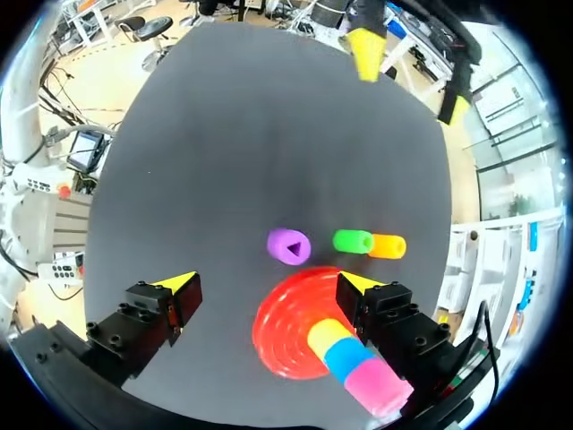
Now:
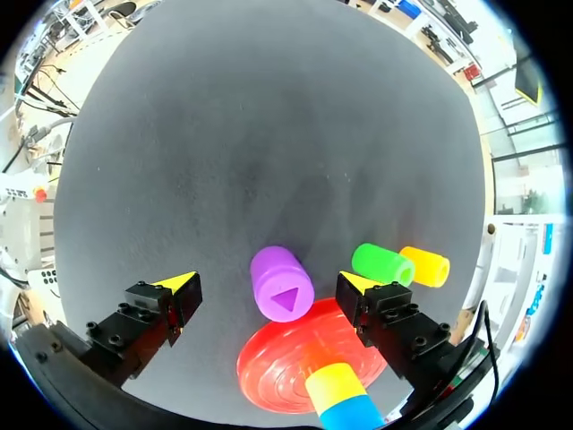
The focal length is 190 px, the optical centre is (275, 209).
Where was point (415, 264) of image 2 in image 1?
[380, 244]
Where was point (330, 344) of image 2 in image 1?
[324, 299]
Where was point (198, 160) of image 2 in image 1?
[235, 173]
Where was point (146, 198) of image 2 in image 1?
[196, 195]
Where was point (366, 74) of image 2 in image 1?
[346, 115]
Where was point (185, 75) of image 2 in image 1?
[222, 111]
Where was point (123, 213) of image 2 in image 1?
[174, 205]
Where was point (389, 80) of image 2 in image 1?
[364, 117]
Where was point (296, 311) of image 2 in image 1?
[303, 255]
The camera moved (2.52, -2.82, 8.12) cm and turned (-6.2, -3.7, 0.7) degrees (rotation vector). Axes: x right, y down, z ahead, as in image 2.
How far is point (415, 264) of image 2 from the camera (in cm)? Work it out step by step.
In image 1: (380, 244)
Lens distortion: too large to triangulate
Depth: about 13.0 cm
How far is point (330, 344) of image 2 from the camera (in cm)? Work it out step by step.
In image 1: (324, 299)
Lens distortion: too large to triangulate
Depth: about 12.1 cm
